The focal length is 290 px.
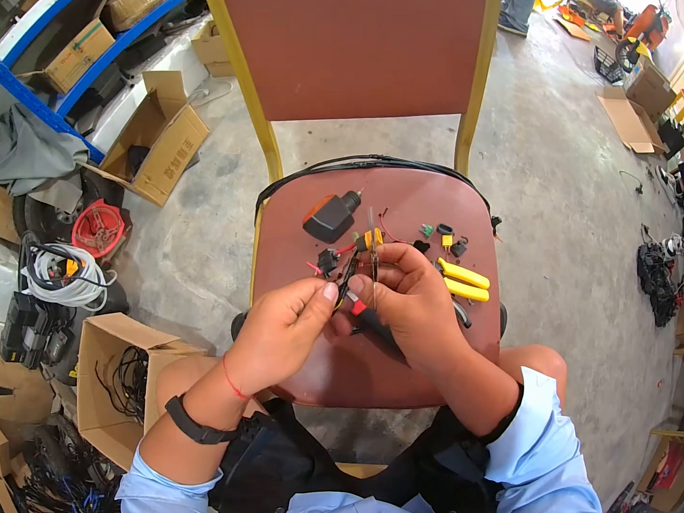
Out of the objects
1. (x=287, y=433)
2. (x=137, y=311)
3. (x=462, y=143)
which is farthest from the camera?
(x=137, y=311)

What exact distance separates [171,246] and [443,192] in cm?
95.1

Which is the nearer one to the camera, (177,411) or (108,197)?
(177,411)

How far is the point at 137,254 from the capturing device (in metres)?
0.971

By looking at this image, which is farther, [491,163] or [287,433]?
[491,163]

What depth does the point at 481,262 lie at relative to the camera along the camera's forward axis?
417mm

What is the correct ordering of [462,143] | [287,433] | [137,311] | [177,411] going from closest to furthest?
[177,411] → [287,433] → [462,143] → [137,311]

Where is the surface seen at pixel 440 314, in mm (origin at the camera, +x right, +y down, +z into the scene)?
(88, 51, 246)

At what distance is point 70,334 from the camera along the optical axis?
62.6 centimetres

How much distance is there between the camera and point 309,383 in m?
0.387

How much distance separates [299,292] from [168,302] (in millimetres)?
875

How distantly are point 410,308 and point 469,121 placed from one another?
365 millimetres

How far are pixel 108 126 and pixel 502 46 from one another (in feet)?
6.603

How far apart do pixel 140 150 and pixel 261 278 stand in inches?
42.69

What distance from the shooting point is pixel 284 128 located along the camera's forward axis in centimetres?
104.5

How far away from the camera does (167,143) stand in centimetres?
89.5

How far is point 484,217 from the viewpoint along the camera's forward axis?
443mm

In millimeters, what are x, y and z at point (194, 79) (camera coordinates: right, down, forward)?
(-749, -919, 1161)

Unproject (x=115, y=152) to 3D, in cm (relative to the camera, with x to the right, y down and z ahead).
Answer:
(-96.3, -44.8, 91.2)

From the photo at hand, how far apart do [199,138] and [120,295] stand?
2.291 ft

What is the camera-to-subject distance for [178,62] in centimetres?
97.6

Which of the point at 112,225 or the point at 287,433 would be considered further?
the point at 112,225

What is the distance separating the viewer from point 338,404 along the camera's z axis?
0.388m
